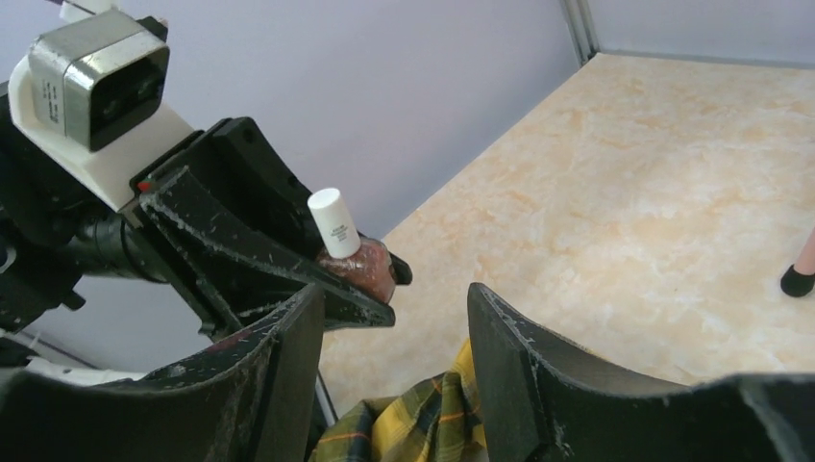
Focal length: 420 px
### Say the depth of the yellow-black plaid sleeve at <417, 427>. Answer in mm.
~378 millimetres.

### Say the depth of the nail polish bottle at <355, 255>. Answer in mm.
~199 millimetres.

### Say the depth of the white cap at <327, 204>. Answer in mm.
~180 millimetres.

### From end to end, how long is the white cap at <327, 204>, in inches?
~1.3 inches.

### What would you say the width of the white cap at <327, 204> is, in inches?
~0.6 inches.

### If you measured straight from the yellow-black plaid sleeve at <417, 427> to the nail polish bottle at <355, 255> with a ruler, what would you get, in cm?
~24.6 centimetres.

